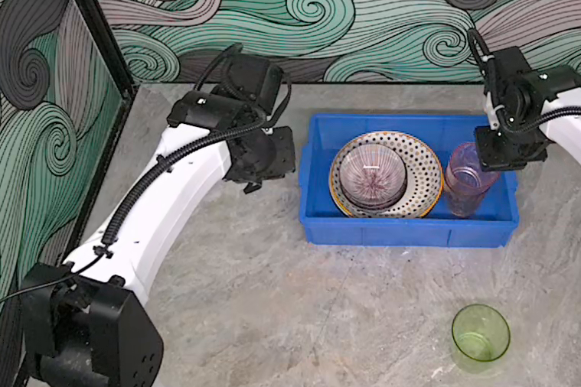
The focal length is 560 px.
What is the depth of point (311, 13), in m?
1.141
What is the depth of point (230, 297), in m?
0.923
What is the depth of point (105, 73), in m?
1.196
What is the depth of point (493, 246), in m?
0.979
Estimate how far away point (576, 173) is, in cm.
108.7
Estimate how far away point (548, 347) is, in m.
0.871
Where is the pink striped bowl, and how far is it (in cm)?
(373, 174), 98.7 cm
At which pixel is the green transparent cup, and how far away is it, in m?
(481, 333), 0.871 m
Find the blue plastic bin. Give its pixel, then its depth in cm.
(330, 222), 96.8 cm
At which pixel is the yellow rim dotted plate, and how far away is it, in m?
(424, 167), 1.037 m
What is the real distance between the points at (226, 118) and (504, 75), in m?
0.382
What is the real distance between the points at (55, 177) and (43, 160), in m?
0.049
